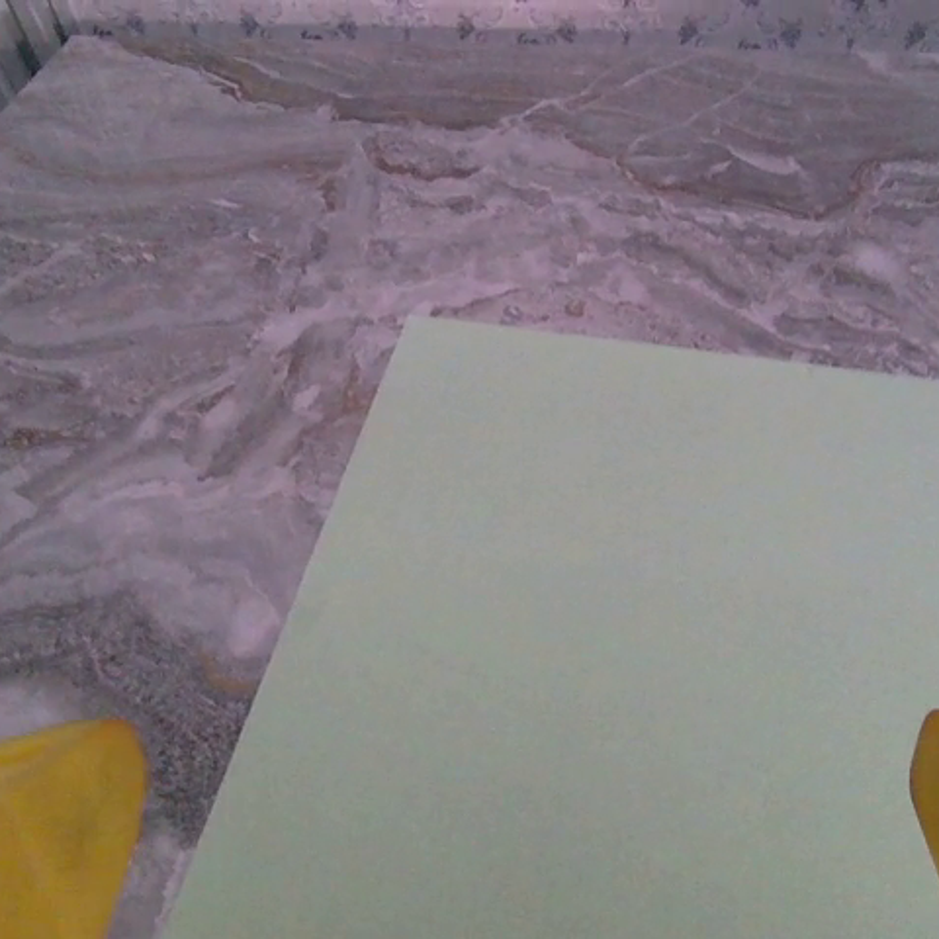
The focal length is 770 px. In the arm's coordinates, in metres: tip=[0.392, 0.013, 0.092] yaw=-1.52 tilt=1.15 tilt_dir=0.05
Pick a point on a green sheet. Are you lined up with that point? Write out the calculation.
Green sheet: at (640, 607)
Going straight down, the gripper lands at: (521, 896)
Offset right in the picture ≈ 0.029 m
Offset up in the picture ≈ 0.065 m
Picture right, in the arm's axes = (cos(yaw), sin(yaw)) = (cos(-1.52), sin(-1.52)) = (0.051, -0.999)
Picture up, in the arm's axes = (-sin(yaw), cos(yaw)) = (0.999, 0.051)
Move = offset right · picture right + offset up · picture up = 0.029 · (0.051, -0.999) + 0.065 · (0.999, 0.051) = (0.066, -0.026) m
Target = tip + move = (0.392, 0.013) + (0.066, -0.026) = (0.458, -0.013) m
Length of the move = √(0.066² + (-0.026)²) = 0.071 m
Lined up (within 0.02 m)? 0.071 ≥ 0.02, so no
